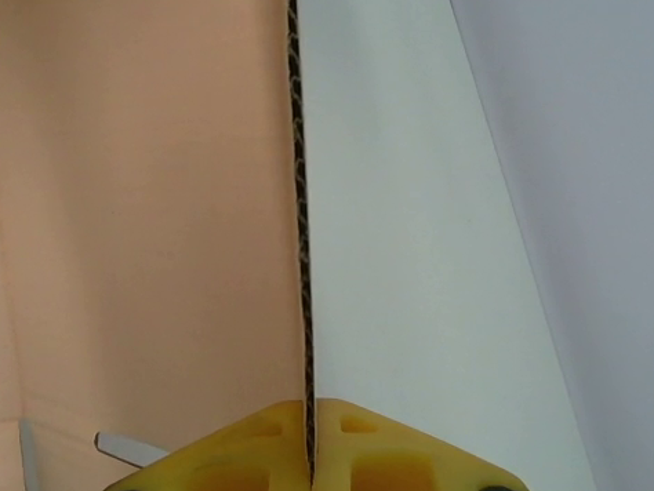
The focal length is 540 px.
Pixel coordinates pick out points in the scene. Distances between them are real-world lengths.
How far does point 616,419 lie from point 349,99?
349 millimetres

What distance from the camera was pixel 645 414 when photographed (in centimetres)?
44.7

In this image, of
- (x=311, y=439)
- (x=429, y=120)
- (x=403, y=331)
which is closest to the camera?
(x=311, y=439)

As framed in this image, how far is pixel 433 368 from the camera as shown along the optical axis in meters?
0.347

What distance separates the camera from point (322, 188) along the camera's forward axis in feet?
1.021

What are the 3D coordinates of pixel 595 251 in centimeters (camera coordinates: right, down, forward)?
(22.5, 0.5, 46.1)

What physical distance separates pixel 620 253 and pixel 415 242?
0.197 meters

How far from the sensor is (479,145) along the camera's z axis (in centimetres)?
46.9

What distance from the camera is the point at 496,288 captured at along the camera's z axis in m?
0.430

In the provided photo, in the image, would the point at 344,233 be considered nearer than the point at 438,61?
Yes

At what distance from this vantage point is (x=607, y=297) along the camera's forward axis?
0.458m

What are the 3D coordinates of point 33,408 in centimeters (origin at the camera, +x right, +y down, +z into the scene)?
(-9.7, 5.4, 17.5)

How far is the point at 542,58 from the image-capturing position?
47.1cm

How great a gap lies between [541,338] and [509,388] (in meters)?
0.079

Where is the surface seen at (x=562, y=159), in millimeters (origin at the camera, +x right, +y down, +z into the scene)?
(203, -75, 470)

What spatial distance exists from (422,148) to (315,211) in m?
0.138

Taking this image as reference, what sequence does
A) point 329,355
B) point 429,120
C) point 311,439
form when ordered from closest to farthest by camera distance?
1. point 311,439
2. point 329,355
3. point 429,120

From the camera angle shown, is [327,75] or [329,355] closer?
[329,355]

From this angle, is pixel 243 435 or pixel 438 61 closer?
pixel 243 435

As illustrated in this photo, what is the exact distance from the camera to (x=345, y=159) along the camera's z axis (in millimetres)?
333

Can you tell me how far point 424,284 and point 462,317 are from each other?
46 millimetres

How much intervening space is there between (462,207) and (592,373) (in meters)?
0.191

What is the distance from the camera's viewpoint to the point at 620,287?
0.451 m
